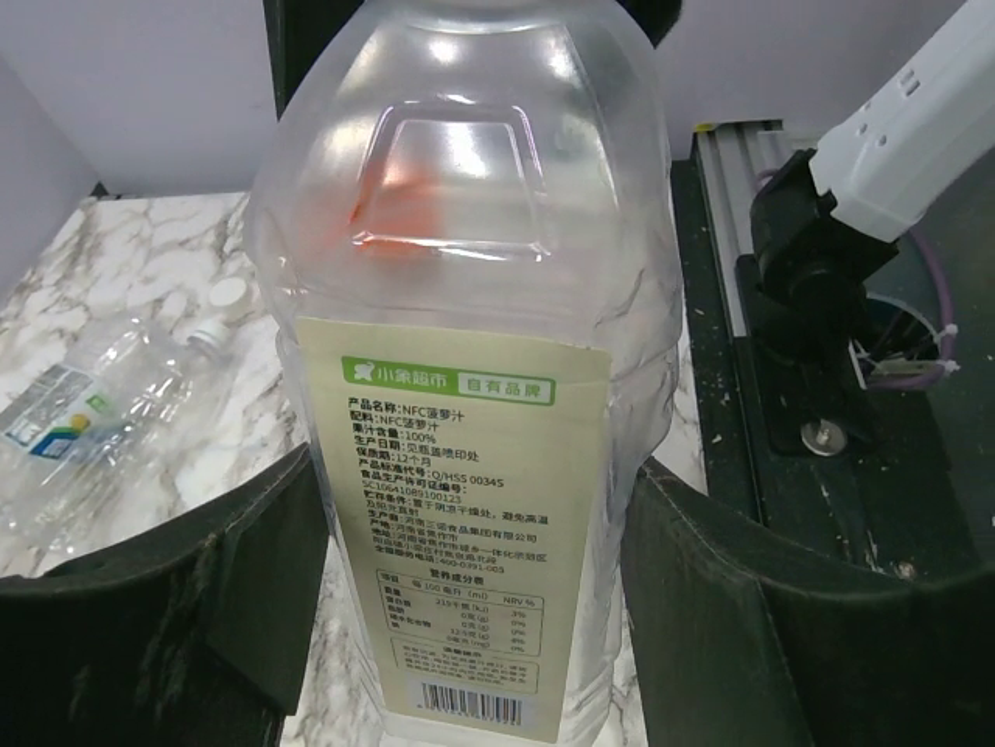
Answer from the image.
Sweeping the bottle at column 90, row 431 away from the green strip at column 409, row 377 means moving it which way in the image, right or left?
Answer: left
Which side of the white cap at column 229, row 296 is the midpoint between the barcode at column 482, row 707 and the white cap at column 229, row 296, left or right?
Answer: right
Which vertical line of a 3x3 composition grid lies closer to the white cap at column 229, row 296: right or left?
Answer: left
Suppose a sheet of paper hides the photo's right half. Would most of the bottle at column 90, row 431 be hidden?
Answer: no
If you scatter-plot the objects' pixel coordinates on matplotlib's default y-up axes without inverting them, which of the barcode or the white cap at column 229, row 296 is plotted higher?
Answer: the barcode
